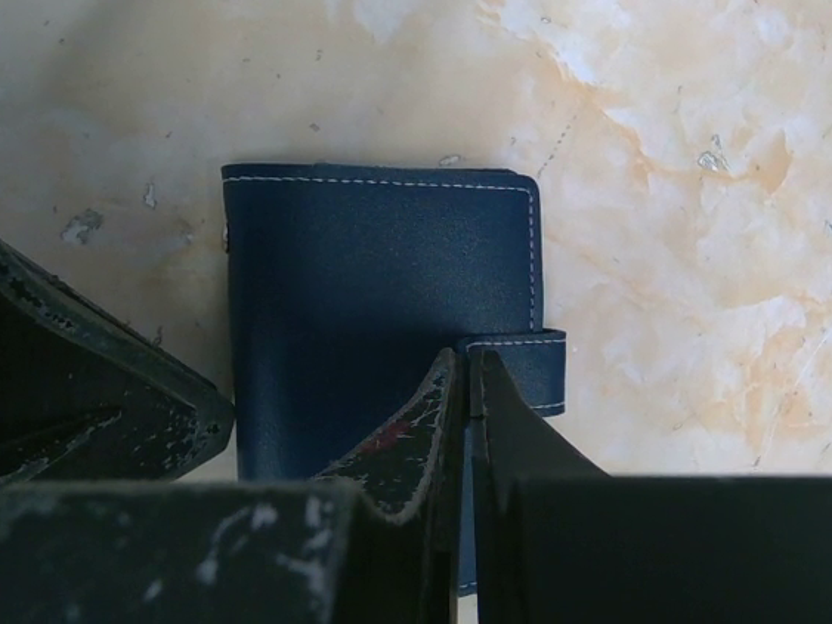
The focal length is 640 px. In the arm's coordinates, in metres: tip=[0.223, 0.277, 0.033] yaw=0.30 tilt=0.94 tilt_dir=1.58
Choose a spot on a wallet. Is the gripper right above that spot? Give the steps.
Wallet: at (386, 255)
Spot straight below the gripper: (443, 351)
Offset right in the picture ≈ -0.019 m
Offset up in the picture ≈ 0.025 m
Picture right, in the arm's axes = (cos(yaw), sin(yaw)) = (cos(0.30), sin(0.30)) = (0.955, 0.296)
Picture up, in the arm's axes = (-sin(yaw), cos(yaw)) = (-0.296, 0.955)
Move = offset right × picture right + offset up × picture up = -0.019 × (0.955, 0.296) + 0.025 × (-0.296, 0.955) = (-0.026, 0.018) m
Target = tip + move = (0.223, 0.277) + (-0.026, 0.018) = (0.197, 0.295) m
Length of the move = √((-0.026)² + 0.018²) = 0.032 m
Lined up (within 0.02 m)? 0.032 ≥ 0.02, so no
